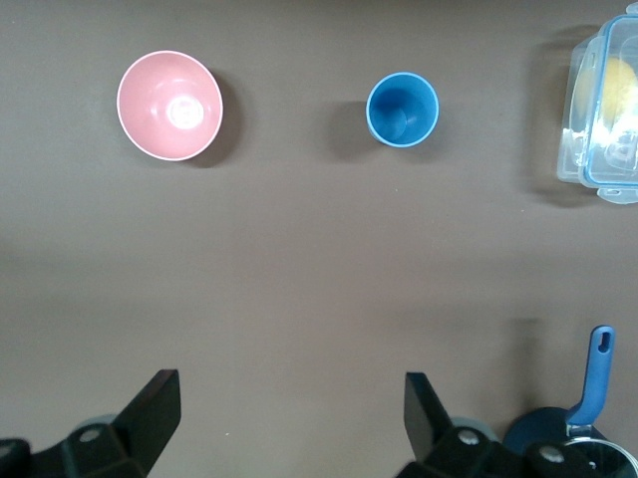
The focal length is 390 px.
Quick one: depth of the pink bowl at 170,105? Round it. Answer in a sentence. It's 53 cm away.
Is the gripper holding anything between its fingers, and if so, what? No, the gripper is open with nothing held between its fingers.
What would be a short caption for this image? Robot gripper above scattered kitchenware
Would you say the spot at pixel 41,126 lies more than 80 cm from where the camera is? No
Depth to the spot at pixel 386,172, please. Round it. Tell me briefly. 55 cm, roughly.
Estimate the true distance between the spot at pixel 323,141 and the spot at pixel 547,363. Round it. Tell me briefly. Estimated: 49 cm.
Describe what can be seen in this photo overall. A plain grey-brown surface is seen from above, with a pink bowl, a blue cup and a clear lidded container with something yellow inside, partly cut off at the right edge. A pan with a blue handle sits at the lower right, partly hidden. Two black gripper fingers reach in from the bottom.
